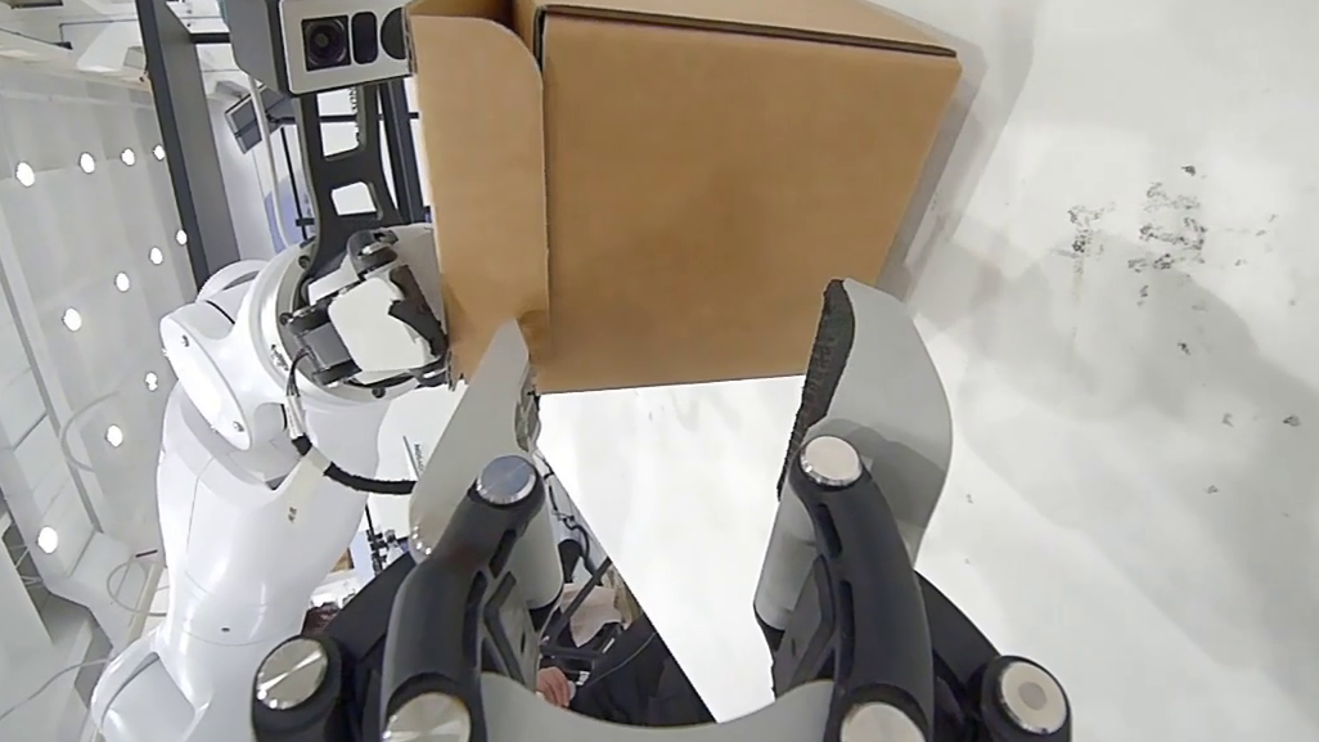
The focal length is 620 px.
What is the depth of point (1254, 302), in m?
0.091
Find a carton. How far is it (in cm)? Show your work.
Location: (737, 197)
Opposite edges: (425, 156), (909, 211)
Apparent size = √((909 - 425)² + (211 - 156)²) = 487 px
Physical size ≈ 10.0 cm
Distance from the camera = focal length × physical size / apparent size = 620 × 10.0 / 487 = 12.7 cm
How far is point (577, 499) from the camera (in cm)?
46.5
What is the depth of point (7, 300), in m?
3.835
